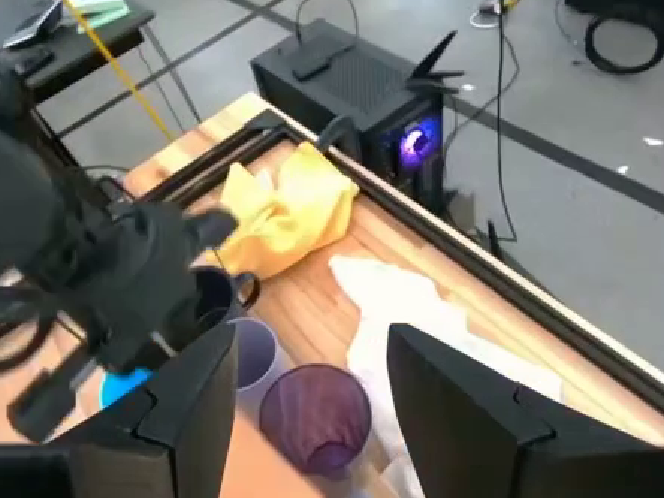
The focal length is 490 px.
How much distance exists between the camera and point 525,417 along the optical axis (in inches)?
2.69

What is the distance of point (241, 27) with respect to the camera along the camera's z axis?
3.11 metres

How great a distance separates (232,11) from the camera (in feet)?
10.72

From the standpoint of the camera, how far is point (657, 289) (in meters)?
1.56

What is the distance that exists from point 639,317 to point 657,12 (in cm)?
142.0

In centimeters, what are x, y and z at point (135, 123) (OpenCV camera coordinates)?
(-112.0, -71.5, 267.1)

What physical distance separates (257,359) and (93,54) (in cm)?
84.2

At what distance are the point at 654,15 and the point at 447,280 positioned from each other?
202.2 centimetres

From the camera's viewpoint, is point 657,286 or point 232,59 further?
point 232,59

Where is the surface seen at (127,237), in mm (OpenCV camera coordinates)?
(-108, -6, 246)

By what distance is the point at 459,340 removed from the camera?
55.5cm

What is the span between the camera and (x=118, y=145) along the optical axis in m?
2.57

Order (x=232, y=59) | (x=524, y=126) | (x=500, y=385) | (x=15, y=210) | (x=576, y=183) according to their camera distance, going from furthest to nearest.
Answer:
1. (x=232, y=59)
2. (x=524, y=126)
3. (x=576, y=183)
4. (x=15, y=210)
5. (x=500, y=385)

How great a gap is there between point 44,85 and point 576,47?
2.22m

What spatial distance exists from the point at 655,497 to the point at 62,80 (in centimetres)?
118.6

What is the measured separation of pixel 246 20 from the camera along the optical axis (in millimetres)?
3146

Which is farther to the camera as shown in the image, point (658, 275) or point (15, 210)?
point (658, 275)

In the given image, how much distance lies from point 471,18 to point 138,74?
197.7cm

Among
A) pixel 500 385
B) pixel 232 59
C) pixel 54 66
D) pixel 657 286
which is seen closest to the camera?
pixel 500 385

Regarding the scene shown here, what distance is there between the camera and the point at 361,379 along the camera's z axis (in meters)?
0.57

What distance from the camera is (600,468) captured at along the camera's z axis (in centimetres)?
5.1

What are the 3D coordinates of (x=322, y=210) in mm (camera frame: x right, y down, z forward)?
(-17, -57, 720)
